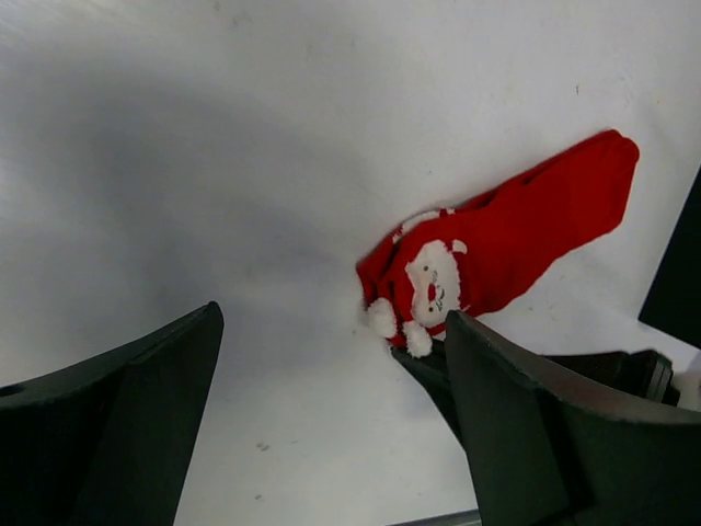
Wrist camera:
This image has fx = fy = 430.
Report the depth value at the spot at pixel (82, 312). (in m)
0.166 m or so.
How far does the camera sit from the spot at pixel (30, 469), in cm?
Looks like 6.2 cm.
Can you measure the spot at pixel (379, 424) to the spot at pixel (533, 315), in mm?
Around 156 mm, point to point.
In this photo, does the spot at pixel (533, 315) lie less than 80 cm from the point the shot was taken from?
Yes
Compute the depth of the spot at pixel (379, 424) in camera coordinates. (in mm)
297 mm from the camera.
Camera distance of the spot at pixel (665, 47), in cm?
That's 30.1 cm.
